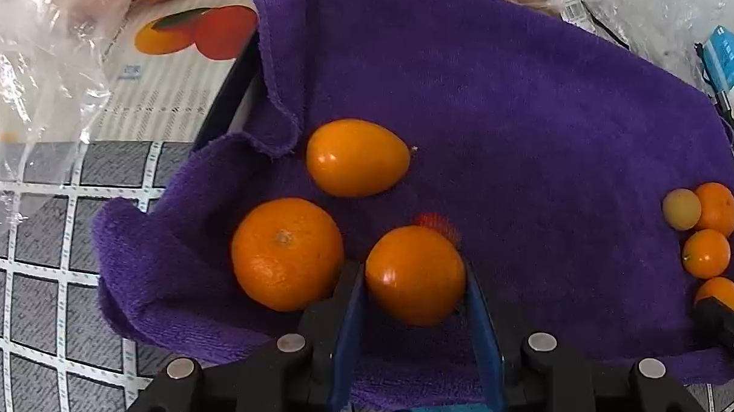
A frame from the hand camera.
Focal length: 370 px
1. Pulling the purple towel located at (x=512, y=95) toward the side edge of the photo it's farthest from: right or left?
left
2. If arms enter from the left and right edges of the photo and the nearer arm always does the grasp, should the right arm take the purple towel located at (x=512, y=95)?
yes
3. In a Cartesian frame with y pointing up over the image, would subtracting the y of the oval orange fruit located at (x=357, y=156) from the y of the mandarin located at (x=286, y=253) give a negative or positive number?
negative
